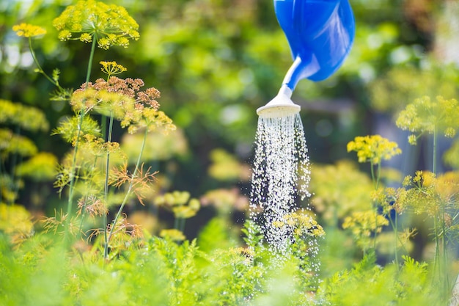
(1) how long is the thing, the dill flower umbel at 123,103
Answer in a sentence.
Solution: It comes to about 19 centimeters.
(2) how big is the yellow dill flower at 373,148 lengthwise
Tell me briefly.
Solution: About 11 centimeters.
